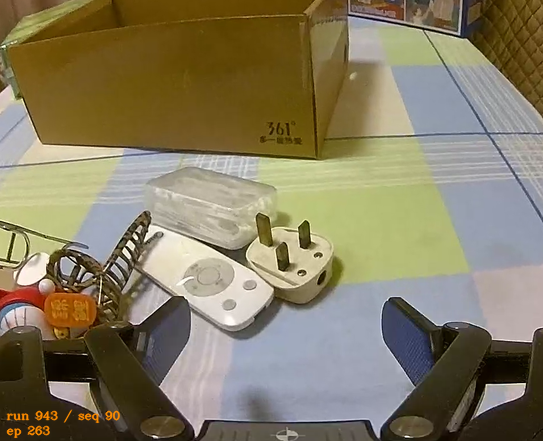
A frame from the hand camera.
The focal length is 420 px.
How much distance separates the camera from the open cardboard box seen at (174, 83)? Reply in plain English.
Estimated at 348 mm.
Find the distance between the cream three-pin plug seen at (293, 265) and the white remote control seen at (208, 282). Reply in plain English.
Looks like 52 mm.
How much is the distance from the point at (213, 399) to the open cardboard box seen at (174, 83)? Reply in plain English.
Roughly 260 mm in a straight line.
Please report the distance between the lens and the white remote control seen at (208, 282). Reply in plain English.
252 mm or so.
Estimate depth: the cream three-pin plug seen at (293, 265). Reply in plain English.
Its depth is about 251 mm.
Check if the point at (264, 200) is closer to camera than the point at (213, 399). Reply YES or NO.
NO
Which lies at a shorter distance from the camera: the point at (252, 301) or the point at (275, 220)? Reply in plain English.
the point at (252, 301)
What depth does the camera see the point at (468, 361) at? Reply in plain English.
It's about 76 mm away.
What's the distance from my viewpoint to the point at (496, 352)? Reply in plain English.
Roughly 83 mm.
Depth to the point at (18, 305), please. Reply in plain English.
Roughly 211 mm.
